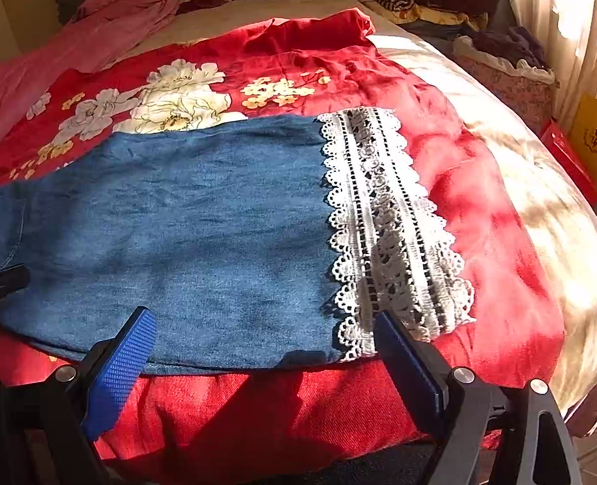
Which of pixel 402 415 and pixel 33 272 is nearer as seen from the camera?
pixel 402 415

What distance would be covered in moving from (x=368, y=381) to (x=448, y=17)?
1.817 metres

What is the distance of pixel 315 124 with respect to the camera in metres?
0.245

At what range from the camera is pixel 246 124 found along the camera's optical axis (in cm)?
26.2

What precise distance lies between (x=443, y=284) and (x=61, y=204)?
30.9cm

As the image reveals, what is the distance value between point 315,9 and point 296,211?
1.060 metres

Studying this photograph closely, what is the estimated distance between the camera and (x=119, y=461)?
13.0 cm

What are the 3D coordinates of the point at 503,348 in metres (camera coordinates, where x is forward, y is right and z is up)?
(0.124, 0.109, -0.055)

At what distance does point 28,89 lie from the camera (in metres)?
0.449

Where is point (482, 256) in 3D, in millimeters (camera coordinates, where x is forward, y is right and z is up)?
(179, 128, -10)

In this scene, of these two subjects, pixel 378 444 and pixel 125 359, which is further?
pixel 378 444

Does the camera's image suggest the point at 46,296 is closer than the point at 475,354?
No

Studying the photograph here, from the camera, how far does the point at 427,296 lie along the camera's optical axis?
0.420 feet

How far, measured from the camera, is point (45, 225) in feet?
0.672

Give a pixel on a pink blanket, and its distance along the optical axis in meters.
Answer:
(37,71), 0.468 meters

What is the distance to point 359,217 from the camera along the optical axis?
0.621ft

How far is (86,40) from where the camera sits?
613 millimetres

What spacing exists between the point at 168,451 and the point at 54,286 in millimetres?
146
